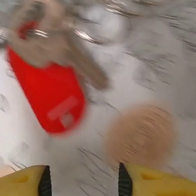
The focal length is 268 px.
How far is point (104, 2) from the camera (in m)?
0.111
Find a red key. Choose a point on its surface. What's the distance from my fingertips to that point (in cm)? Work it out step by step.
Where the fingertips would meet: at (85, 177), depth ≈ 9.3 cm
Red key: at (47, 88), depth ≈ 11.1 cm
Forward = object depth − fingertip depth = 11.1 − 9.3 = 1.8 cm
Right of the fingertips ≈ -1.5 cm
Down from the fingertips ≈ -3.0 cm
Distance = √(forward² + right² + down²) = √(1.8² + (-1.5)² + (-3.0)²) = 3.8 cm
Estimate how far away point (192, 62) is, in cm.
12.8
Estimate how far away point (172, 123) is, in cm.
13.3
